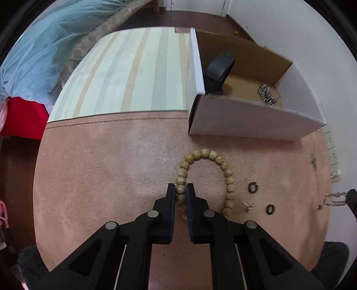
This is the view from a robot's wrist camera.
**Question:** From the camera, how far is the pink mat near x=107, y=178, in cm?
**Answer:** 13.3 centimeters

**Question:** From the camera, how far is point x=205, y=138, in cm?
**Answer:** 15.3 centimeters

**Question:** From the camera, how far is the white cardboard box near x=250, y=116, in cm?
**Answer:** 10.6 centimeters

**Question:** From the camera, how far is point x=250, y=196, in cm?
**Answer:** 13.7 centimeters

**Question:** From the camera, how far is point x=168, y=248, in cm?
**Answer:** 11.6 centimeters

